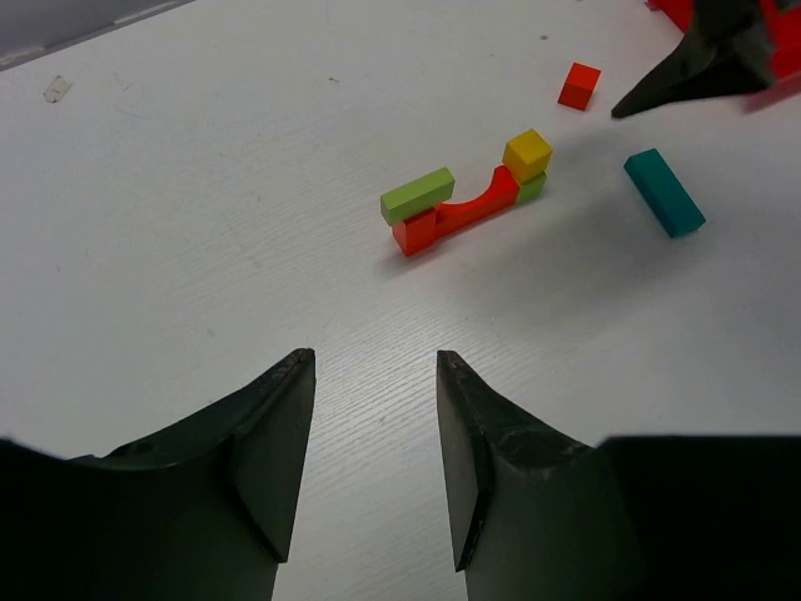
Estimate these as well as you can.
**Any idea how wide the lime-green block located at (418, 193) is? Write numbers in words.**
Two centimetres.

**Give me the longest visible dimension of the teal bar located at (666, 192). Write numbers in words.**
Eight centimetres.

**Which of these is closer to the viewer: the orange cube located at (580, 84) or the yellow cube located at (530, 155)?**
The yellow cube.

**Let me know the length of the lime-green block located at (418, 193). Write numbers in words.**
Five centimetres.

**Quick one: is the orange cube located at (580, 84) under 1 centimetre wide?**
No.

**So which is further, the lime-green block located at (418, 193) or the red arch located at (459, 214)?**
The red arch.

